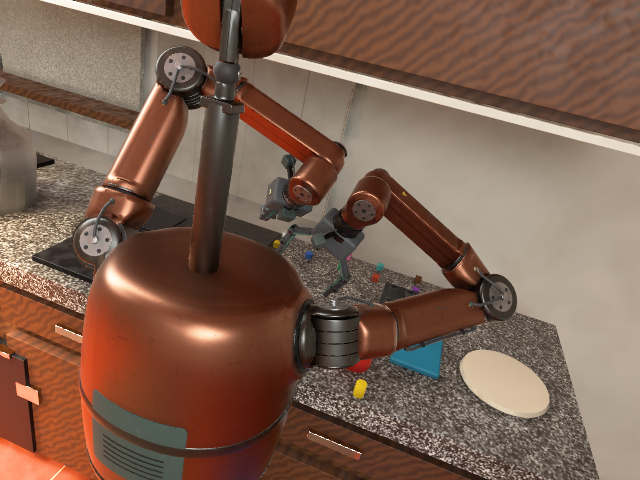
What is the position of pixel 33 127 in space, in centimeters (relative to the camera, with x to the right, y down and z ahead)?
(-154.6, -60.7, 246.2)

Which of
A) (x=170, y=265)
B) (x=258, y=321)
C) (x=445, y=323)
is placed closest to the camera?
(x=258, y=321)

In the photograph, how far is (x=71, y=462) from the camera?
176.5 centimetres

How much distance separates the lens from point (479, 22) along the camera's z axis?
106.9cm

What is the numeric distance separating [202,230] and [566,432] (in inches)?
45.55

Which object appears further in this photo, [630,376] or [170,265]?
[630,376]

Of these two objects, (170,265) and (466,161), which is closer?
(170,265)

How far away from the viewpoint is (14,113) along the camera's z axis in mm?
2465

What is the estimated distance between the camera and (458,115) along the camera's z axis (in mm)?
1892

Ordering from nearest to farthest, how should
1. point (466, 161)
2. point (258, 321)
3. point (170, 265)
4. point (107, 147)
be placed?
point (258, 321) < point (170, 265) < point (466, 161) < point (107, 147)

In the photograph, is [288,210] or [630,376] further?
[630,376]

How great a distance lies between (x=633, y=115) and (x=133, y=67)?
77.42 inches

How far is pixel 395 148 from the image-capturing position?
2.02 m

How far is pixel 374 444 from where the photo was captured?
4.133 ft

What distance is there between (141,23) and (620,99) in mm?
1248

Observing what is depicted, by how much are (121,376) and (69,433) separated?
1.27 meters

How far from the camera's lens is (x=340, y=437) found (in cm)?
128.8

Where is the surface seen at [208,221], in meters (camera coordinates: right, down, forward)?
(-0.179, -0.030, 0.731)

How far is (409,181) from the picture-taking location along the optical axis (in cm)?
205.7

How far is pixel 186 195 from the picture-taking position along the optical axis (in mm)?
2450

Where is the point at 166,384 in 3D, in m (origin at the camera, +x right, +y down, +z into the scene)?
(-0.232, 0.218, 0.689)

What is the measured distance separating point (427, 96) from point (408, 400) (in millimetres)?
803

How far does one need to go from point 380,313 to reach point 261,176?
4.758ft
